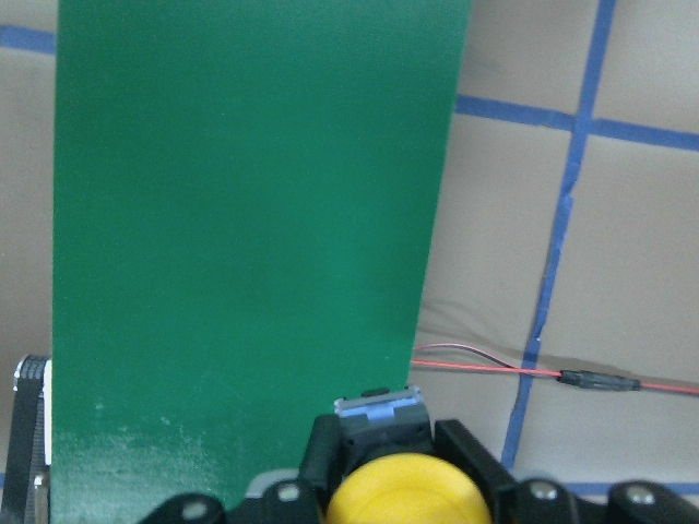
[request] Which one is closer to the lens, the point at <168, 280> or the point at <502, 412>, in this image?
[reply] point at <168, 280>
[request] Is the point at <258, 187> at less than 30 cm from the camera?
[reply] yes
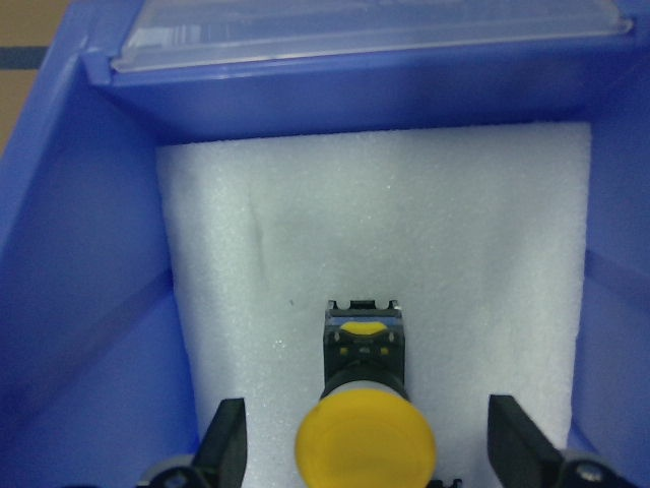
[request] Which one is closer to the lens, the point at <51, 251> or the point at <375, 101>, in this image?
[reply] point at <51, 251>
[request] Is the point at <603, 142> at less than 7 cm from the camera?
[reply] no
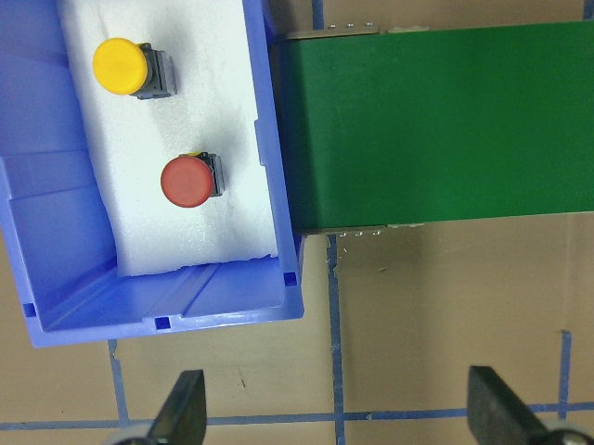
[request] Which one is closer to the lens, the point at <251, 15> or the point at <268, 31>, in this image?
[reply] point at <251, 15>
[request] Is the point at <127, 361> at less than 60 cm from the camera?
[reply] yes
